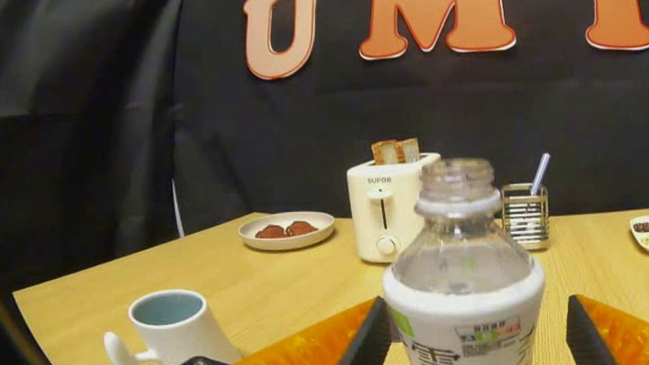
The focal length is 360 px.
Of pixel <194, 53> and pixel <637, 195>, which one is farther from the camera?
Answer:
Pixel <194, 53>.
How far is pixel <514, 79> to pixel <553, 152> in millimetres?
Answer:
179 mm.
Distance from pixel <262, 271> to pixel <598, 50> in millimetres?
Answer:
726 mm.
Checking: how far is pixel <262, 271> from my camera right now in millimetres?
Answer:
526 mm.
Give an estimate of the distance between pixel <637, 195> and pixel <533, 143>. (in millimetres)
Answer:
247 mm.
